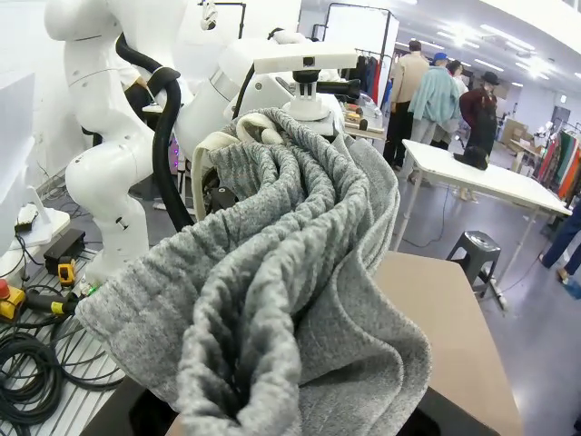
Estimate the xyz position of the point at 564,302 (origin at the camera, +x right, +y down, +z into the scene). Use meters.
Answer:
(2.415, 0.662, 2.130)

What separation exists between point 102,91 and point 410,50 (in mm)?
4008

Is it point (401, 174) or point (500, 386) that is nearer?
point (500, 386)

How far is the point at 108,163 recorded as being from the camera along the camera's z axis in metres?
0.55

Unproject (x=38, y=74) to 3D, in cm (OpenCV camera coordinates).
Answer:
(-204.5, -123.2, 189.3)

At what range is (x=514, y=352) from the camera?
1.65 metres

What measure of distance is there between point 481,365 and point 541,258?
306.8 cm

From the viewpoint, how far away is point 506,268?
2083 mm

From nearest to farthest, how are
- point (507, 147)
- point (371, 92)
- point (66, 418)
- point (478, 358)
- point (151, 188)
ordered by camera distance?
1. point (66, 418)
2. point (478, 358)
3. point (151, 188)
4. point (371, 92)
5. point (507, 147)

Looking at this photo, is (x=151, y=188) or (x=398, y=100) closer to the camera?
(x=151, y=188)

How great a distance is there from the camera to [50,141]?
230.6cm

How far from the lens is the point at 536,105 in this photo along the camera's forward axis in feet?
15.65

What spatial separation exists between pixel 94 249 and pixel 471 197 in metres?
4.16

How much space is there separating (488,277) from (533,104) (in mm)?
5031

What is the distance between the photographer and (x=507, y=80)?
190.39 inches

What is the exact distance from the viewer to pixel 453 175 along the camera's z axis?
5.316 ft

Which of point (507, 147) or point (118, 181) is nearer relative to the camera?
point (118, 181)

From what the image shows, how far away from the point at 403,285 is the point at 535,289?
2.46 metres

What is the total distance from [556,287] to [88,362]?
3.40 metres

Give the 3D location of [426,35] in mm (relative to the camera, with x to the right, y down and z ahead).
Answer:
(2492, -3515, 4995)

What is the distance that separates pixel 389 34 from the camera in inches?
154.02

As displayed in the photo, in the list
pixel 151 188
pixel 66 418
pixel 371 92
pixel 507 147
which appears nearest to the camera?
pixel 66 418

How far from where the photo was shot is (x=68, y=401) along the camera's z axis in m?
0.47
